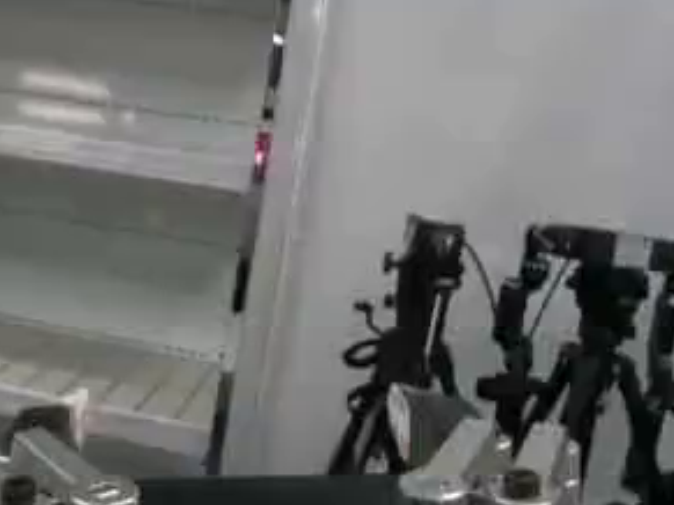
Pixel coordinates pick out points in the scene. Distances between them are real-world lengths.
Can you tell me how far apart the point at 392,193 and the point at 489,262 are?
231 millimetres

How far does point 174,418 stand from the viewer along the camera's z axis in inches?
41.88

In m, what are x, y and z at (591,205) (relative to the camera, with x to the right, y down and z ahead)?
(0.483, -0.092, 1.562)

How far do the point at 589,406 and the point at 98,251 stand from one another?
86.2 cm

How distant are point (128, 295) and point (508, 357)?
2.232ft

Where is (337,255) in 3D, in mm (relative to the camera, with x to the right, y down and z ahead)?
(-5, 7, 1512)

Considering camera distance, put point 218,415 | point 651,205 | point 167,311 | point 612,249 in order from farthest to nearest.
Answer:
point 651,205 > point 167,311 > point 612,249 > point 218,415

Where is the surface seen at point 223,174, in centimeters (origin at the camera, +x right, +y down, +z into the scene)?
(-15.6, -10.5, 102.8)

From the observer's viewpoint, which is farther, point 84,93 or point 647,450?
point 84,93

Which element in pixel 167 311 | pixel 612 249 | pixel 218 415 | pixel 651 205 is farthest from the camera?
pixel 651 205

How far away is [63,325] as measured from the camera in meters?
1.393

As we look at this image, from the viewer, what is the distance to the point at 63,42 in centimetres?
138.9

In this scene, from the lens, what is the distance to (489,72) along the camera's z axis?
1.530 m

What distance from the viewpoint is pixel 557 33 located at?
1.533 metres

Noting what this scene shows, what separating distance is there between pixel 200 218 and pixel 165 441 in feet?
1.550

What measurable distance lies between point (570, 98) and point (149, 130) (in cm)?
80.7

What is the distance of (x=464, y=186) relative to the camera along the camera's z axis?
1537 mm

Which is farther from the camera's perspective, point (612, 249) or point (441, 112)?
point (441, 112)

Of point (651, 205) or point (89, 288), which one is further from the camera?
point (651, 205)

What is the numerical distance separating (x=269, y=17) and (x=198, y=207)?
0.366 m

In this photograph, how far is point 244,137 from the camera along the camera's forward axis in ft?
4.542

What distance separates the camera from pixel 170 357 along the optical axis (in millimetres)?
1353

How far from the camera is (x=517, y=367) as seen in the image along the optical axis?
44.35 inches
